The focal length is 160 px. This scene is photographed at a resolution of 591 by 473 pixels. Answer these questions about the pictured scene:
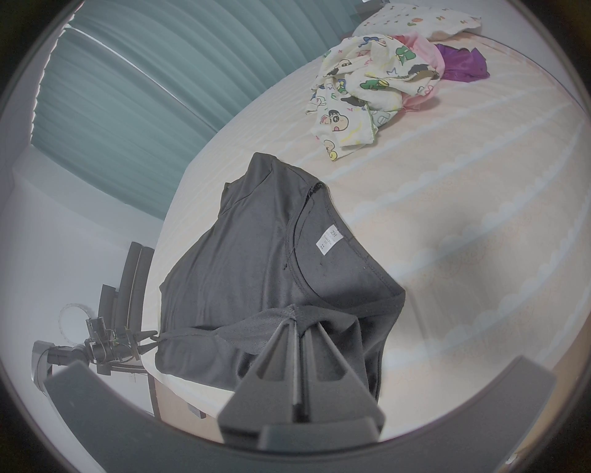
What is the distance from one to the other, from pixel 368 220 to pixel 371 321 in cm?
10.4

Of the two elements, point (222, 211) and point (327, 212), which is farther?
point (222, 211)

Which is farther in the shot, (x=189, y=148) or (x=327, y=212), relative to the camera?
(x=189, y=148)

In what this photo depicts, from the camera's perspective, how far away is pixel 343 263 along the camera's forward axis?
0.165m

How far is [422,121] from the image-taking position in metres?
0.167

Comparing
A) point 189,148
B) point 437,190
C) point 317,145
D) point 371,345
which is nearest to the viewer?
point 371,345

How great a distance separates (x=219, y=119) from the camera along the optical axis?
3.859ft

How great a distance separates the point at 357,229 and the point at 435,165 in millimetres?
127

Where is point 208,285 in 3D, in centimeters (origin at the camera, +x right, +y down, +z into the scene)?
(-16.9, 9.5, 28.2)

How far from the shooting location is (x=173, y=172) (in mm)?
1546

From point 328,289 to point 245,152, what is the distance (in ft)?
1.530

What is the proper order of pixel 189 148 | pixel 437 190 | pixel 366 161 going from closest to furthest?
pixel 437 190
pixel 366 161
pixel 189 148

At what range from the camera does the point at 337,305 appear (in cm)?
15.0

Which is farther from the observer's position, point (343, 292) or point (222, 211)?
point (222, 211)

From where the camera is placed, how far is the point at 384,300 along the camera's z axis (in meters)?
0.123

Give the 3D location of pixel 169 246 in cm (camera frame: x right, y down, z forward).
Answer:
(-53.1, 4.2, 56.6)

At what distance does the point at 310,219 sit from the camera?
8.30 inches

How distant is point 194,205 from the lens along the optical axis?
533mm

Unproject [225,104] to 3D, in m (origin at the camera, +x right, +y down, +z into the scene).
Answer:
(-0.607, -1.147, 1.077)

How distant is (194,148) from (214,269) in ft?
5.635

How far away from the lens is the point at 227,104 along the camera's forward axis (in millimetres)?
1079

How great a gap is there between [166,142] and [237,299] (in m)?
1.910

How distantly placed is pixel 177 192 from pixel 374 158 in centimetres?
121.5
